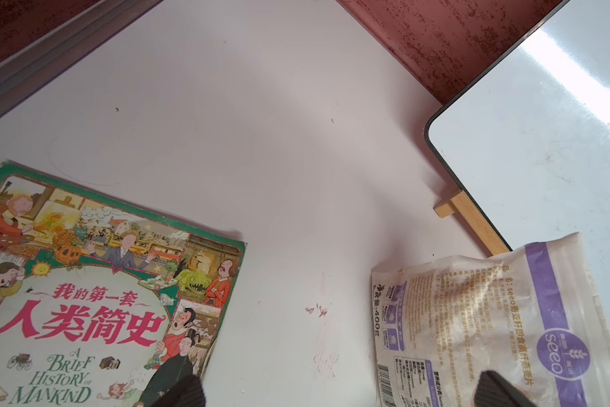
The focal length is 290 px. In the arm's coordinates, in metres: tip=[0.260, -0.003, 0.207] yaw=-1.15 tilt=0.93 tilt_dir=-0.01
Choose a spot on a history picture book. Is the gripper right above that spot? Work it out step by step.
History picture book: at (85, 288)
Going straight down, the gripper lands at: (232, 354)
Offset right in the image: about -0.114 m
Offset up in the image: about 0.047 m
Image right, in the arm's axes = (cos(yaw), sin(yaw)) = (cos(-1.15), sin(-1.15)) = (0.408, -0.913)
Image up, in the arm's axes = (-sin(yaw), cos(yaw)) = (0.913, 0.408)
Move = offset right * image right + offset up * image up = -0.114 * (0.408, -0.913) + 0.047 * (0.913, 0.408) = (-0.004, 0.123) m
New position = tip + move = (0.260, -0.003) + (-0.004, 0.123) = (0.256, 0.120) m
Distance to move = sqrt((-0.004)^2 + 0.123^2) = 0.123 m
Lined up (within 0.02 m)? 0.123 >= 0.02, so no
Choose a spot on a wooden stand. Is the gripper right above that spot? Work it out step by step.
Wooden stand: at (460, 204)
Going straight down, the gripper lands at: (232, 354)
Offset right in the image: about 0.271 m
Offset up in the image: about 0.175 m
Image right, in the arm's axes = (cos(yaw), sin(yaw)) = (cos(-1.15), sin(-1.15)) = (0.408, -0.913)
Image up, in the arm's axes = (-sin(yaw), cos(yaw)) = (0.913, 0.408)
Move = offset right * image right + offset up * image up = 0.271 * (0.408, -0.913) + 0.175 * (0.913, 0.408) = (0.270, -0.176) m
New position = tip + move = (0.260, -0.003) + (0.270, -0.176) = (0.530, -0.179) m
Distance to move = sqrt(0.270^2 + (-0.176)^2) = 0.322 m
Lined up (within 0.02 m)? 0.322 >= 0.02, so no
